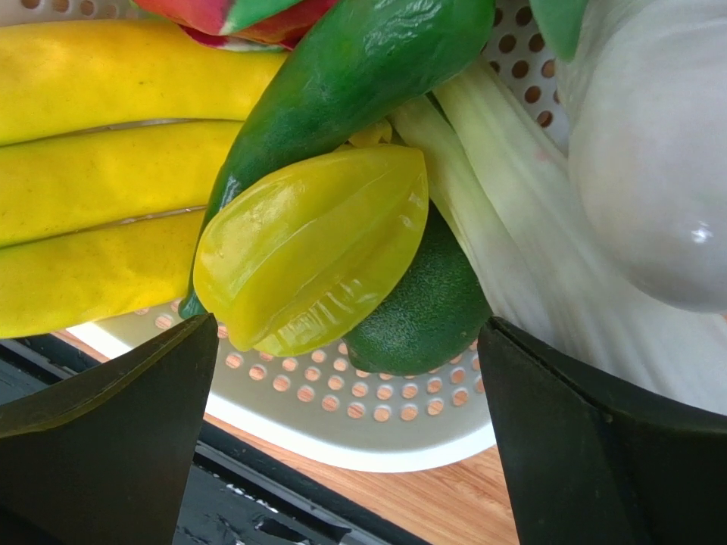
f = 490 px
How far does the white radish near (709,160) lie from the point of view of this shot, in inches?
It's 3.3 inches away.
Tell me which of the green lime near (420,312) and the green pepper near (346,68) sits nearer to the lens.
I'd say the green pepper.
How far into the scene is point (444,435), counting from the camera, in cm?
Point (444,435) sits about 19.5 centimeters away.
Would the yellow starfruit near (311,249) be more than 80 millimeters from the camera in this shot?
yes
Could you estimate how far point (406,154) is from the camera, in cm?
15.5 centimeters from the camera.
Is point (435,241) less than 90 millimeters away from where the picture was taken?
no
